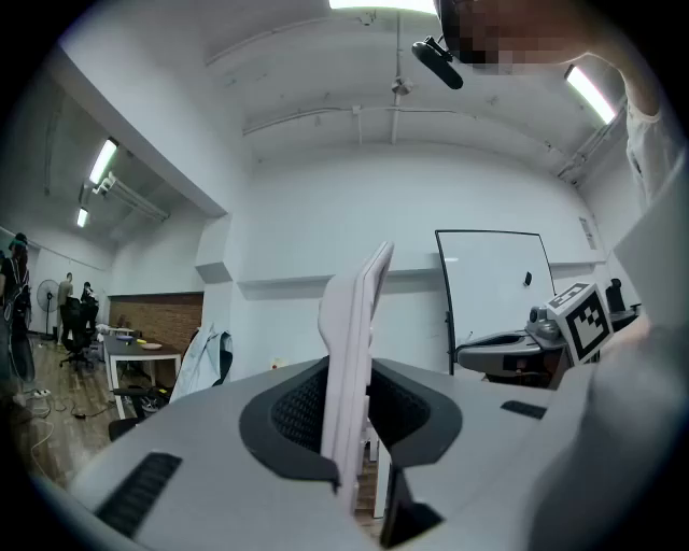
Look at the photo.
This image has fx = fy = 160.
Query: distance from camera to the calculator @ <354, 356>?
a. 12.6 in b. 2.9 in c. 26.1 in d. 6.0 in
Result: b. 2.9 in
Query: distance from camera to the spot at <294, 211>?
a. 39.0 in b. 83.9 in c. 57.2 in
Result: c. 57.2 in
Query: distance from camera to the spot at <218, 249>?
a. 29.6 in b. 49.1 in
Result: b. 49.1 in
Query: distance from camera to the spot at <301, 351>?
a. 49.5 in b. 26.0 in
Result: a. 49.5 in
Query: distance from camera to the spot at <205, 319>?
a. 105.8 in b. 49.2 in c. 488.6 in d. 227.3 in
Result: b. 49.2 in
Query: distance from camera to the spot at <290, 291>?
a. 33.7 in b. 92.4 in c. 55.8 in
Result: c. 55.8 in
